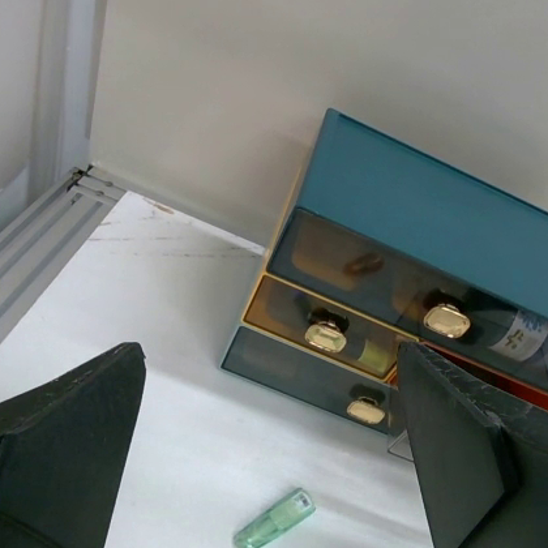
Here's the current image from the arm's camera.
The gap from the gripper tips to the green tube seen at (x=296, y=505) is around 374mm.
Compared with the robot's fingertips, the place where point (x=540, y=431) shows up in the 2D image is lower.
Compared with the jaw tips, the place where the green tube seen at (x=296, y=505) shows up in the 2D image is lower.
